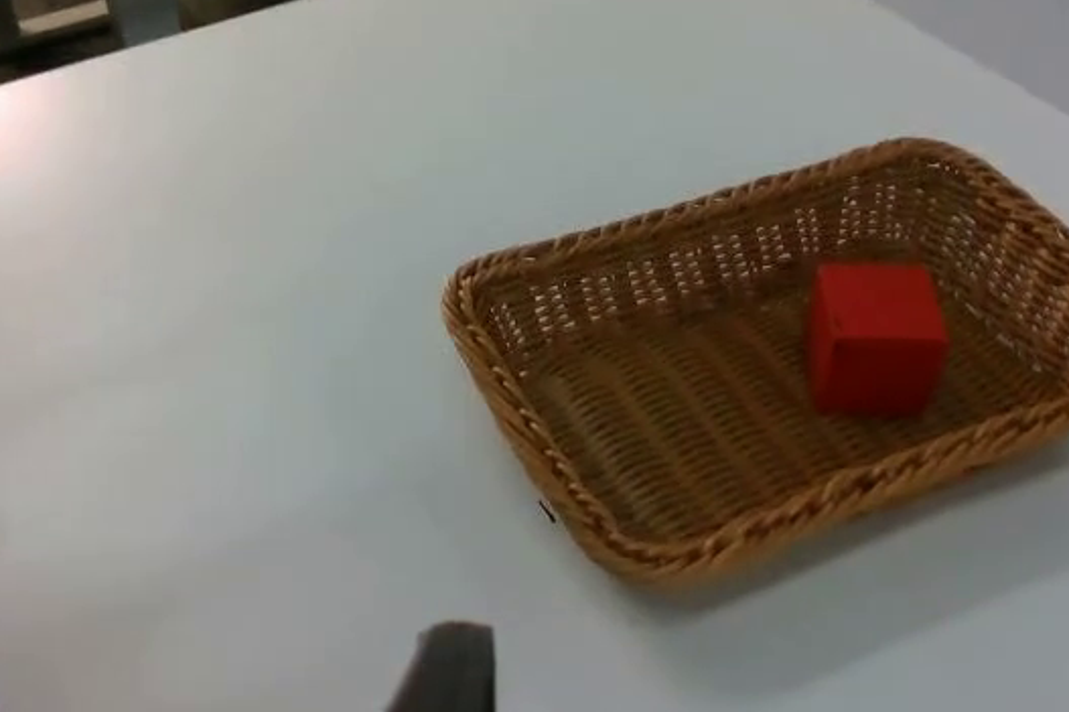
Q1. What's the depth of the basket in this frame (millimetres)? Roughly is fine.
A1. 504

Q2. Would you mind estimating how wide the cube is (millimetres)? Roughly is fine.
A2. 61

